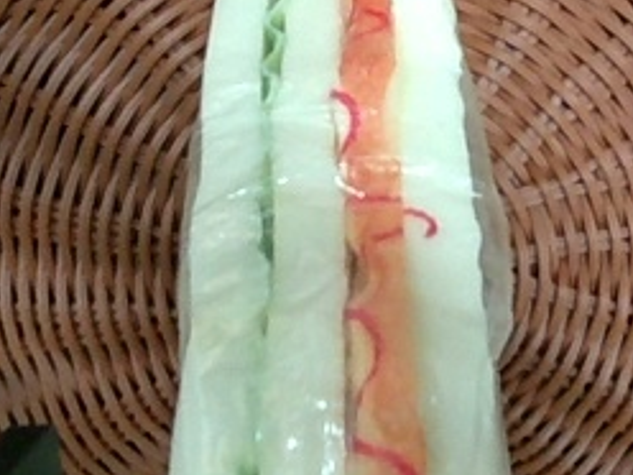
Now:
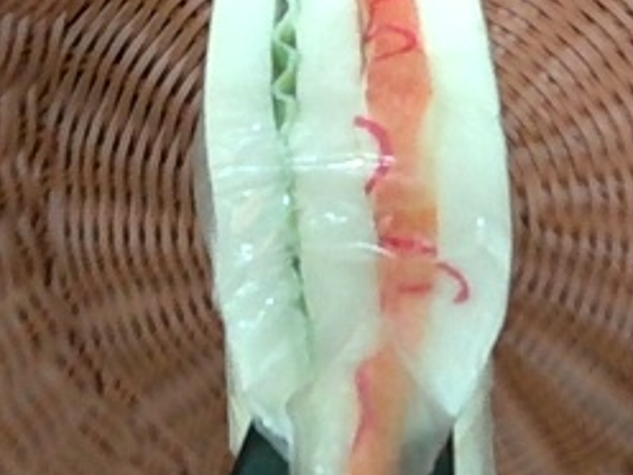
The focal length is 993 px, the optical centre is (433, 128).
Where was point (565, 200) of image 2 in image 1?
[582, 247]
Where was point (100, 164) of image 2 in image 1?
[20, 211]
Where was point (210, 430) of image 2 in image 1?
out of view
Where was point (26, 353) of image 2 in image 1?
out of view
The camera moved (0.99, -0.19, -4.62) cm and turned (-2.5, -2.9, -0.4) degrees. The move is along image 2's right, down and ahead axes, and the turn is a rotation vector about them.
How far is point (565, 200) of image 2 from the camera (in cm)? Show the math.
Match in image 1: (582, 247)
Lens distortion: small
With the camera's turn undone = (582, 247) rotated by (2.5, 2.9, 0.4) degrees = (632, 205)
Parallax in x = 632 − 565 = 67 px
Pixels from centre = 632 − 433 = 199 px
Depth = (focal length × move right − pixels from centre × move ahead) ÷ parallax = (993 × 0.99 − 199 × (-4.62)) ÷ 67 = (983.07 − (-919.38)) ÷ 67 = 1902.45 ÷ 67 = 28.4 cm
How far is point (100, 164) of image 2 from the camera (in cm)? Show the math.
Match in image 1: (20, 211)
Lens distortion: small
With the camera's turn undone = (20, 211) rotated by (2.5, 2.9, 0.4) degrees = (78, 164)
Parallax in x = 78 − 100 = -22 px
Pixels from centre = 78 − 433 = -355 px
Depth = (focal length × move right − pixels from centre × move ahead) ÷ parallax = (993 × 0.99 − (-355) × (-4.62)) ÷ (-22) = (983.07 − 1640.1) ÷ (-22) = -657.03 ÷ (-22) = 29.9 cm
